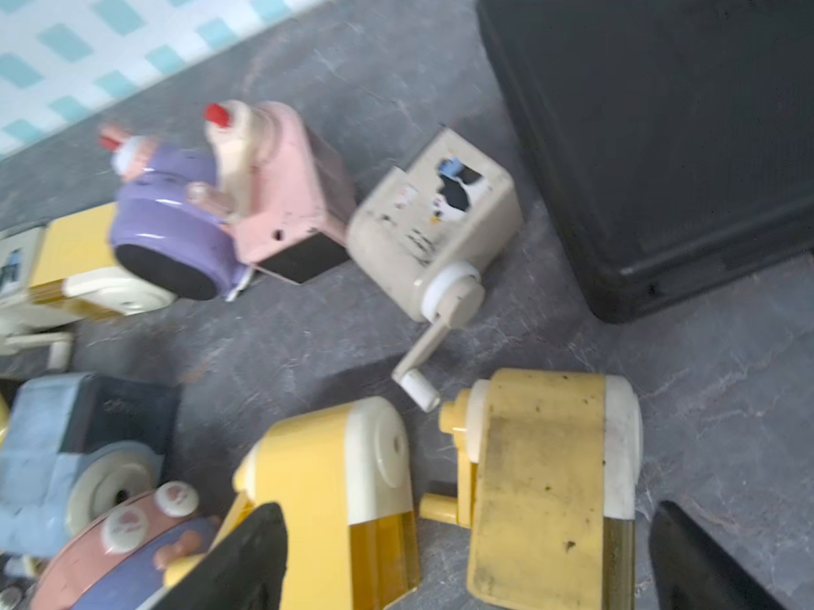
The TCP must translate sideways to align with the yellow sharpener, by 2.9 centimetres to the right.
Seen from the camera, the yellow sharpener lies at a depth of 16.3 centimetres.
